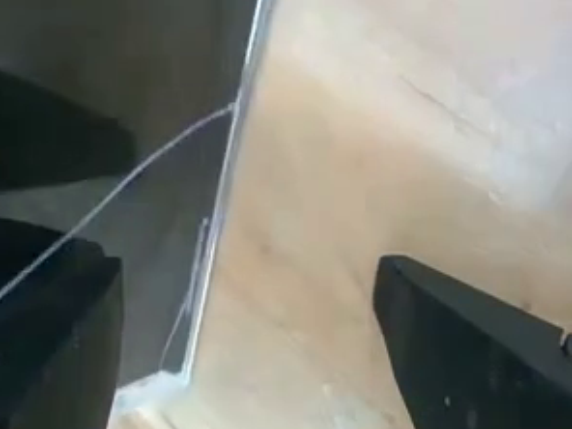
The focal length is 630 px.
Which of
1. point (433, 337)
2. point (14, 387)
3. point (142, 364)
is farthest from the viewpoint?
point (142, 364)

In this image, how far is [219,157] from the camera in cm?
11.7

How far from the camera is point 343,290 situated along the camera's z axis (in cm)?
11.6

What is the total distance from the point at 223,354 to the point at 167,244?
0.086ft

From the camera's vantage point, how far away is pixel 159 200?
11.9cm

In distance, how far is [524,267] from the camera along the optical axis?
0.103 m

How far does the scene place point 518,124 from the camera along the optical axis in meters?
0.099

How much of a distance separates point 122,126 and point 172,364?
5.4 centimetres

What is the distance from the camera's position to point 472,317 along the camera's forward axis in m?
0.084

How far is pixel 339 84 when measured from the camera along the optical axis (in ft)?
0.363

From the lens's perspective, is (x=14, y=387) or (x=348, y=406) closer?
(x=14, y=387)

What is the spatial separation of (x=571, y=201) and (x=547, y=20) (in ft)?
0.088

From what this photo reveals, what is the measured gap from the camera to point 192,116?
114mm

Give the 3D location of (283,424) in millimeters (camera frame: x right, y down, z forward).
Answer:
(-1, 42, 127)

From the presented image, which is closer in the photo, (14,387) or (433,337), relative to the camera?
(14,387)

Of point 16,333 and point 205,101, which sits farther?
point 205,101

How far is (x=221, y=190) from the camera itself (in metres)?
0.120

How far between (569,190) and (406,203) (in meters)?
0.024

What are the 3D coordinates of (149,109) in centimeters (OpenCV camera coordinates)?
(-2.5, -1.9, 11.2)

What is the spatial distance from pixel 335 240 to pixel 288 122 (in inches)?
0.90

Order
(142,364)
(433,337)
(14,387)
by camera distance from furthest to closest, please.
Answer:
(142,364) → (433,337) → (14,387)

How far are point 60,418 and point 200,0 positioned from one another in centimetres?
7.2

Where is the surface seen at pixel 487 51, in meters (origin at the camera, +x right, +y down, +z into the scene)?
(0.031, -0.025, 0.100)
